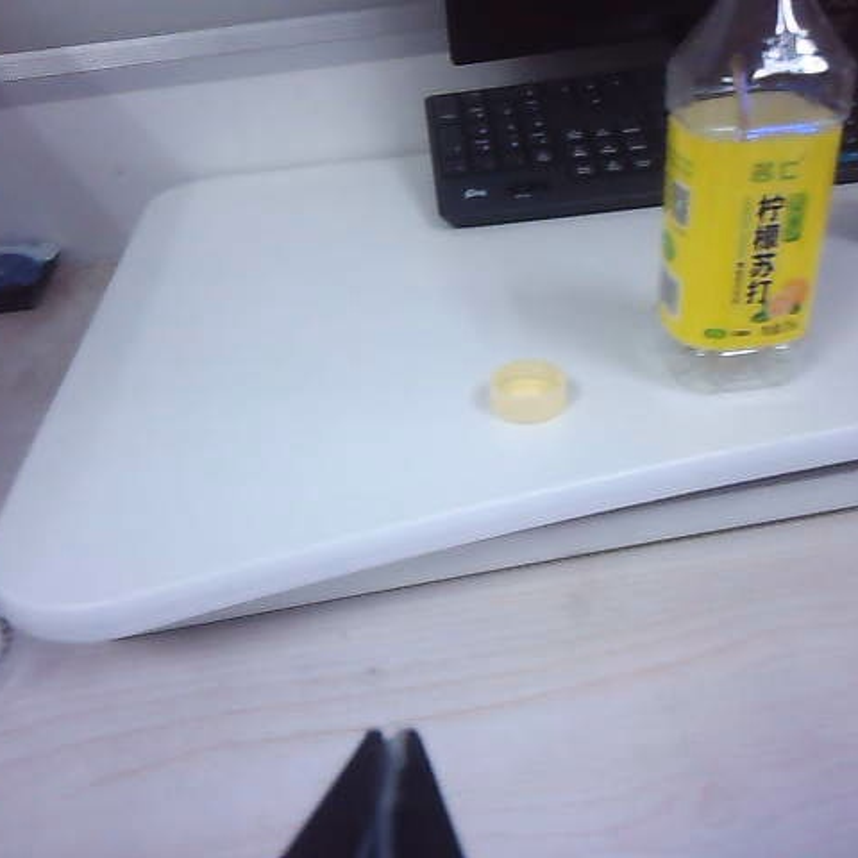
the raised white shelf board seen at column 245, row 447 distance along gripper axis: 22.5 centimetres
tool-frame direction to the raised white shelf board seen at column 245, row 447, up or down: Down
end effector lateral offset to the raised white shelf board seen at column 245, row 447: Left: 8.9 centimetres
